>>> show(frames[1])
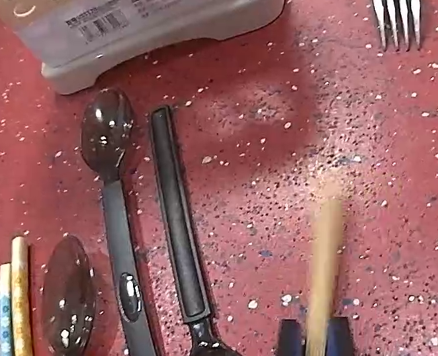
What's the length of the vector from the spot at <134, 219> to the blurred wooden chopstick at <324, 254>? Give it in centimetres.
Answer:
8.5
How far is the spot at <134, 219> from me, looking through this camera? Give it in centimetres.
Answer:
17.7
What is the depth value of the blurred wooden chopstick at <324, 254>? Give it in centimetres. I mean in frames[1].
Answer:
13.3
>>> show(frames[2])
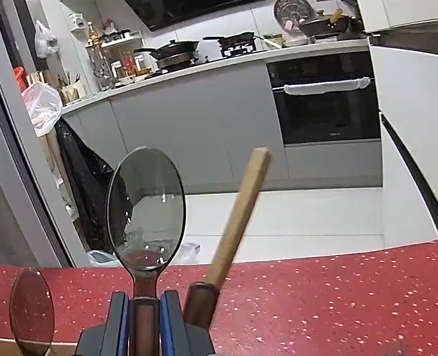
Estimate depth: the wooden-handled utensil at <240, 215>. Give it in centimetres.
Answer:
12.5
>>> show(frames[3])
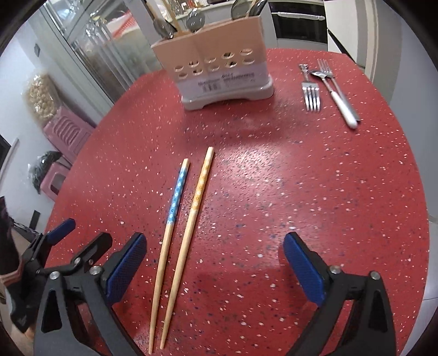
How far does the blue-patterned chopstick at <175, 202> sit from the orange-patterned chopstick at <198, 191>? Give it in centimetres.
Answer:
2.8
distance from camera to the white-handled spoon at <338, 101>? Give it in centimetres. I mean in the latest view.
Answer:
17.2
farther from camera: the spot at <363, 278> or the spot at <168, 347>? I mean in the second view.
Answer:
spot at <363, 278>
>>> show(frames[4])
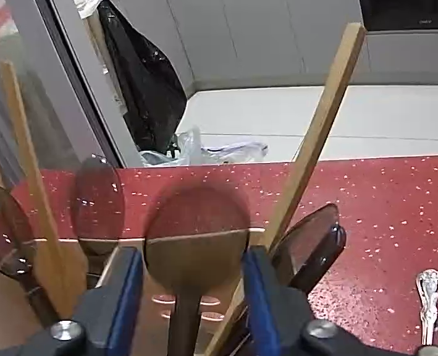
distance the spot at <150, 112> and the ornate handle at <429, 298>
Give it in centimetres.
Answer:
74.3
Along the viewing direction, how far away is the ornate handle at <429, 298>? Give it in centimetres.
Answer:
23.1
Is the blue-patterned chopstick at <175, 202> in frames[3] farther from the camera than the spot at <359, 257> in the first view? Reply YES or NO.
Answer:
YES
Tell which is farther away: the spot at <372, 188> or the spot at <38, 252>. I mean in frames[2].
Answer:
spot at <372, 188>
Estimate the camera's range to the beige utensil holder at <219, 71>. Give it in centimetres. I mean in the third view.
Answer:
19.5
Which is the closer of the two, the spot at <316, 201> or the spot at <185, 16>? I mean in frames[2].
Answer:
spot at <316, 201>
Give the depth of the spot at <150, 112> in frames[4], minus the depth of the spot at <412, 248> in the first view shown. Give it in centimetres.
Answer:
73.8
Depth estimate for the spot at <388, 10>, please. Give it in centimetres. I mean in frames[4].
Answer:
145.2
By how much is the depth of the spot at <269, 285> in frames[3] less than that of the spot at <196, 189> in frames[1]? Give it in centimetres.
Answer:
5.5
